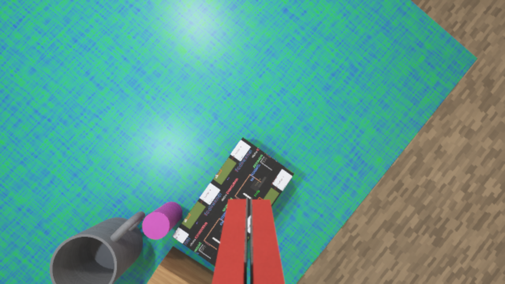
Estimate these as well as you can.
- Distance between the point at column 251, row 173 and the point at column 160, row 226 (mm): 130 mm
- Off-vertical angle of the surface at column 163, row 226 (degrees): 90°
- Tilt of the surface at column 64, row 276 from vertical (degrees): 0°
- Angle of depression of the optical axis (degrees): 86°
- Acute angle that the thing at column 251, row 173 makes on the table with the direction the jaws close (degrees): 55°
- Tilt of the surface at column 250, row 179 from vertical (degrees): 90°
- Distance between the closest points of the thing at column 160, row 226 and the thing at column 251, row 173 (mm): 6 mm
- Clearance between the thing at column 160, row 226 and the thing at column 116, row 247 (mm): 9 mm
